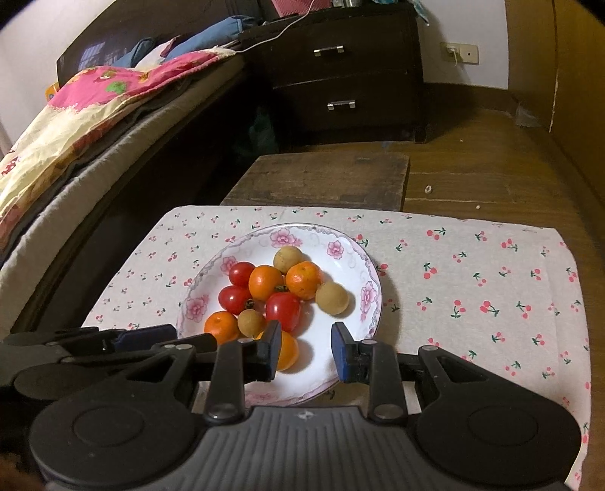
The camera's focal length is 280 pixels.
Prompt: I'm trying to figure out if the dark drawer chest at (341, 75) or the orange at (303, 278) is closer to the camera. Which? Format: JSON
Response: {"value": "orange"}

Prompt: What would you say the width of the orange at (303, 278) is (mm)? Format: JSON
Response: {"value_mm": 30}

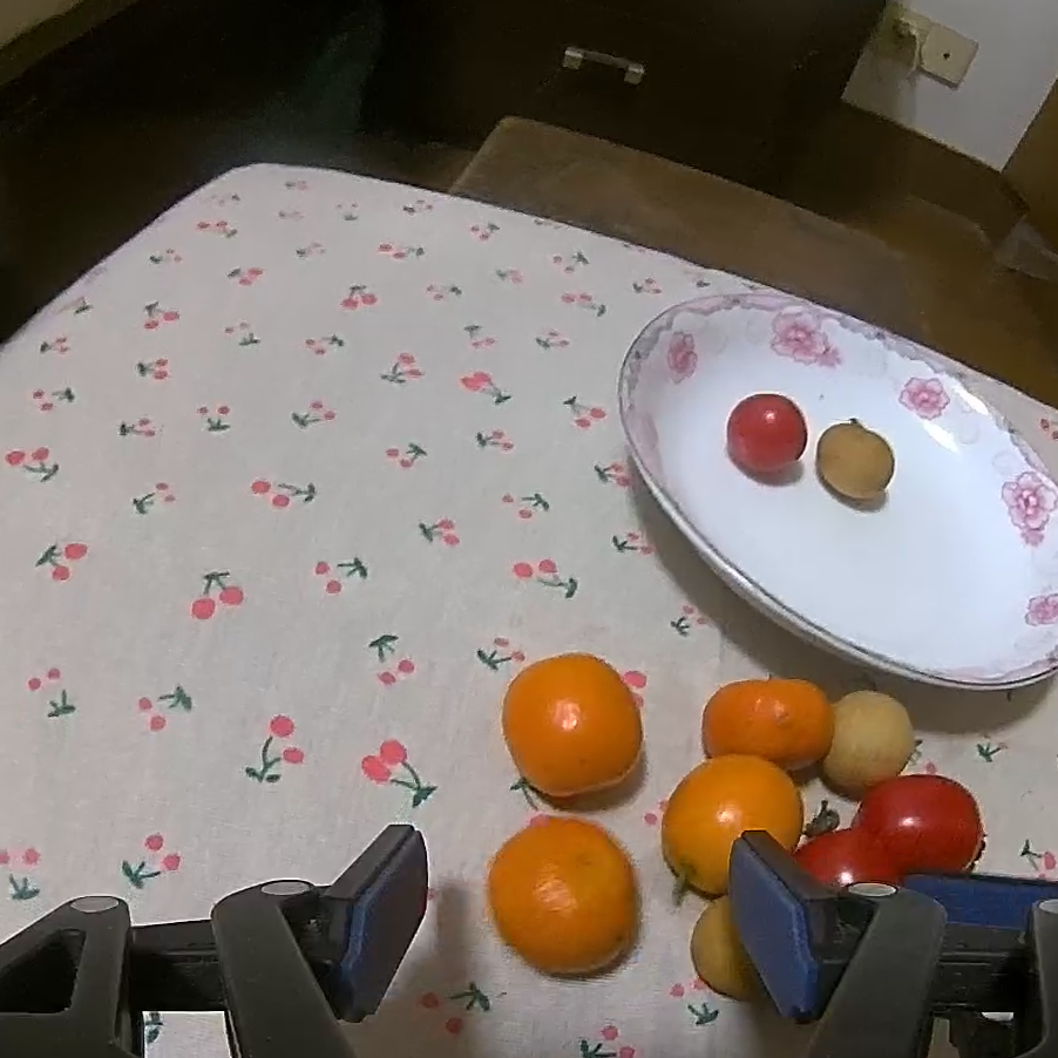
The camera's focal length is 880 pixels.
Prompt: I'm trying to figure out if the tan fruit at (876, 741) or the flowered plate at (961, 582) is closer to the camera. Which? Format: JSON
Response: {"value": "tan fruit"}

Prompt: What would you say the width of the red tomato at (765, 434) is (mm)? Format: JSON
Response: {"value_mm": 28}

